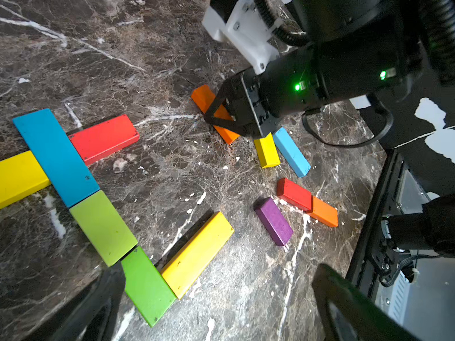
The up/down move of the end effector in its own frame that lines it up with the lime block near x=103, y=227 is 4 centimetres down.
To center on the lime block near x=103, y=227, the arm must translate left.
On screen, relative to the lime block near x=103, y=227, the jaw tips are lower.
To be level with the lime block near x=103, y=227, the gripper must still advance 7 centimetres.
